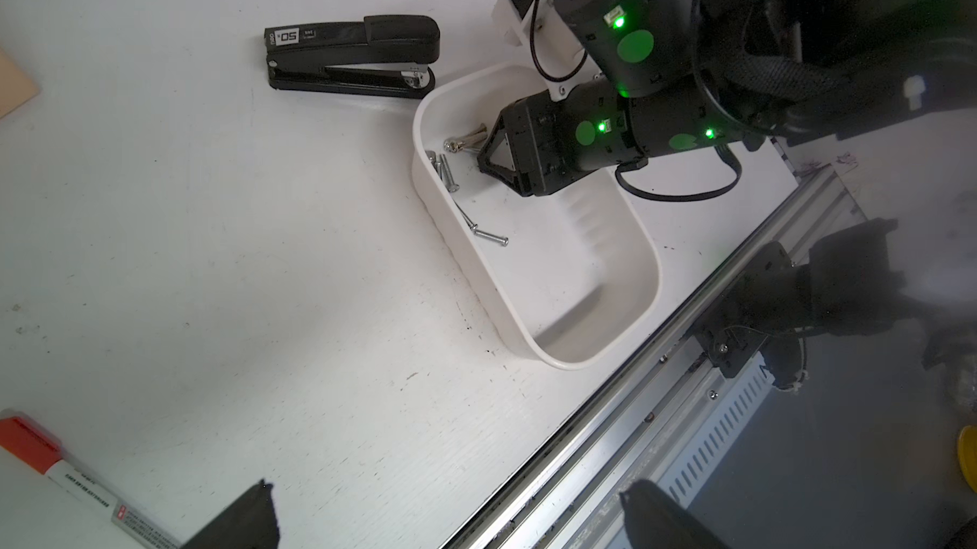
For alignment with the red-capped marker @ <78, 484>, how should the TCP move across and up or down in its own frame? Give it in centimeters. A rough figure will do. left: 24 centimeters and down: 11 centimeters
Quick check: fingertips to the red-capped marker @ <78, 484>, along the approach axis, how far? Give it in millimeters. 89 millimeters
